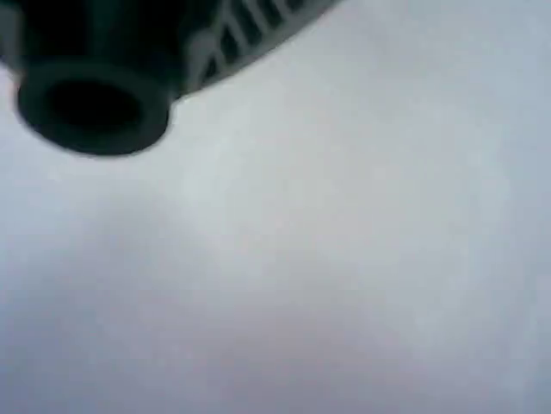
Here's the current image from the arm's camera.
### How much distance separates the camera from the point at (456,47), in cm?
15.0cm

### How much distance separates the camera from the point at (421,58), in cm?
15.2cm

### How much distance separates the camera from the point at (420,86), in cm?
15.7cm

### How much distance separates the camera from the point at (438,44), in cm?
15.0cm

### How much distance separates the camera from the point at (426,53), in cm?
15.2cm

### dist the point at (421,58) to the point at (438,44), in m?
0.008m

